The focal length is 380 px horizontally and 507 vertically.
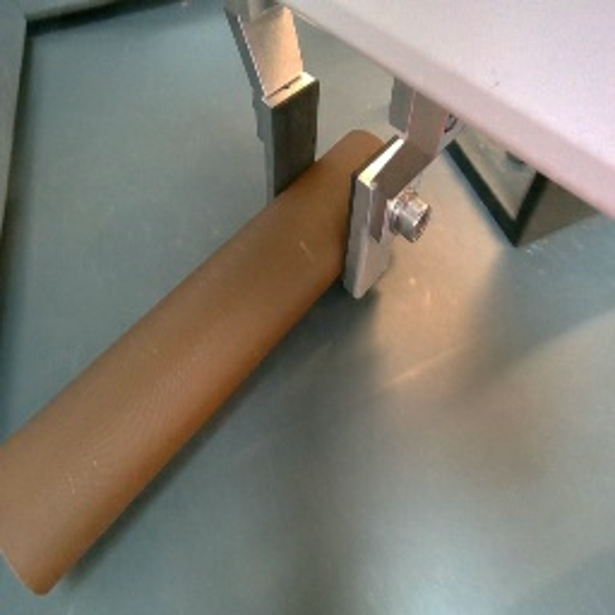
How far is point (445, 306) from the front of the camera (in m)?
0.147

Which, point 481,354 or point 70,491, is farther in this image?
point 481,354

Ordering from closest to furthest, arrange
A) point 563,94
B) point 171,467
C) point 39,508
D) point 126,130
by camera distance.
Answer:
point 563,94 → point 39,508 → point 171,467 → point 126,130

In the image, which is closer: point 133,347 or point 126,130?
point 133,347

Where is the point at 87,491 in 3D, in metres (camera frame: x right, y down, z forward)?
(-0.060, 0.038, 0.105)

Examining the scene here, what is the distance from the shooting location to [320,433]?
4.96 inches

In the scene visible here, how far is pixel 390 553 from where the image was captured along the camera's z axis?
11.0 cm

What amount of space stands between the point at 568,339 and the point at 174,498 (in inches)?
5.74

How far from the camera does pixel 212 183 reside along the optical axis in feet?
0.593

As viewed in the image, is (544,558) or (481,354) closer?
(544,558)

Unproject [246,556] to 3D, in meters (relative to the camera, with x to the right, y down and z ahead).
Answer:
(-0.016, 0.054, 0.110)

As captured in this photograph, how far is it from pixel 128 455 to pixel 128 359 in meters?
0.022

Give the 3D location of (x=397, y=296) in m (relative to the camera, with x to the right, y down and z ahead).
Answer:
(0.039, -0.004, 0.149)

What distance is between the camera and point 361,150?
6.31 inches

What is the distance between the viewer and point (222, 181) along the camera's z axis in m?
0.181

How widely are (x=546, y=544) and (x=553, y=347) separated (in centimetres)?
5.4

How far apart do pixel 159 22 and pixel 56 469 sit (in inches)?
9.20

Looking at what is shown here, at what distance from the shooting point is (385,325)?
0.471 ft

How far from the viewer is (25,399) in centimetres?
13.3

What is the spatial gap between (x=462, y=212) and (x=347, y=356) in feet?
0.256

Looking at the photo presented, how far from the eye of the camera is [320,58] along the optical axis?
22.6 cm

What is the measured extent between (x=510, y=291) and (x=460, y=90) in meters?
0.107

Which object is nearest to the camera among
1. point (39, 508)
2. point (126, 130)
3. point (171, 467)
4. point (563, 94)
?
point (563, 94)
